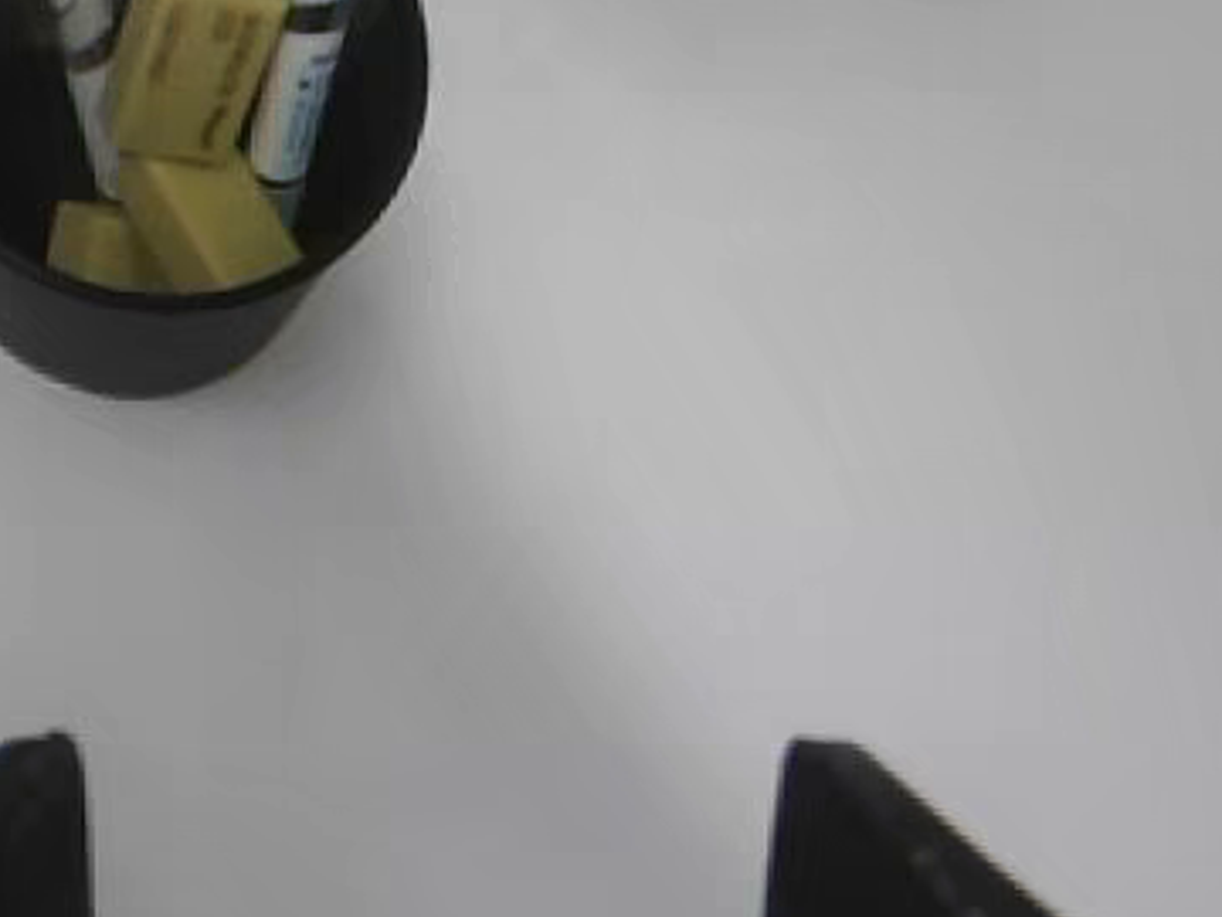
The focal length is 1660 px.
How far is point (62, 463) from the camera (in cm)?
33.6
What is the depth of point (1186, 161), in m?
0.398
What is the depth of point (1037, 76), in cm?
39.3
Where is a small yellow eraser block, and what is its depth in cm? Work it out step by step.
Position in the image: (205, 15)
Opposite edges: (120, 35), (258, 81)
Apparent size = √((258 − 120)² + (81 − 35)²) = 145 px
True size ≈ 2.3 cm
Distance = focal length × true size ÷ apparent size = 1660 × 2.3 ÷ 145 = 26.3 cm
